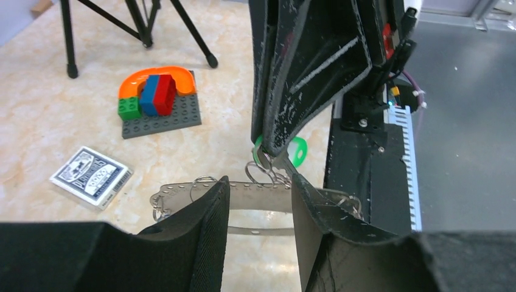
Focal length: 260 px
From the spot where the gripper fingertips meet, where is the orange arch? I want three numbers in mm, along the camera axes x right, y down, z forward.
(-224, -119, 300)
